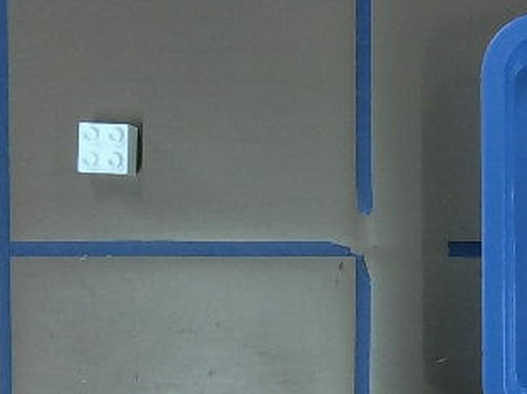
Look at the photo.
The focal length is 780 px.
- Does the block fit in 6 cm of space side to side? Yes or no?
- yes
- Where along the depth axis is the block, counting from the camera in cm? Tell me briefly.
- Close to 50.5 cm.
